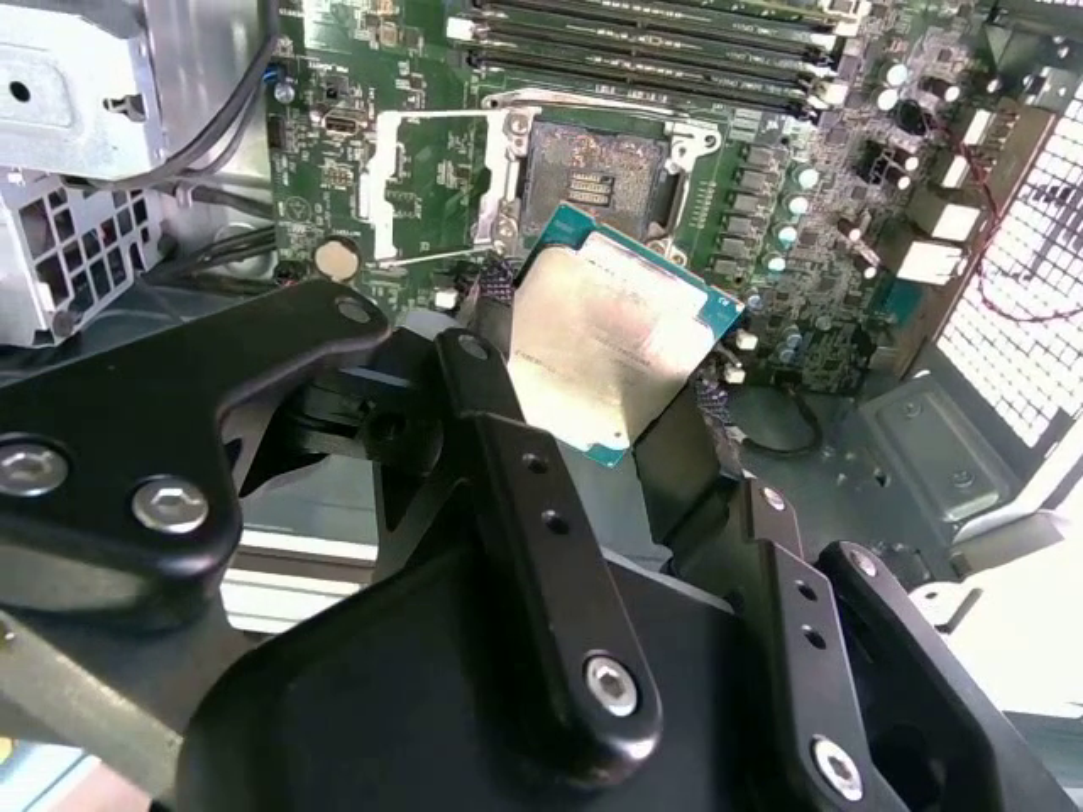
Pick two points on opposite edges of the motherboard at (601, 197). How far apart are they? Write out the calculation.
Actual size ≈ 29.6 cm
Edges: (276, 197), (956, 197)
Size in the image = 956 - 276 = 680 px
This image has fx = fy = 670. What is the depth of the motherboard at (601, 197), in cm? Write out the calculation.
Distance from the camera = focal length * actual size / size in the image = 670 * 29.6 / 680 = 29.2 cm
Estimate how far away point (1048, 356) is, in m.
0.237
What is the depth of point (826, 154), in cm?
28.9
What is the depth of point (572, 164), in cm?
29.1
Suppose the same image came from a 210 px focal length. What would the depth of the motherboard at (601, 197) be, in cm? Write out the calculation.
Distance from the camera = focal length * actual size / size in the image = 210 * 29.6 / 680 = 9.1 cm
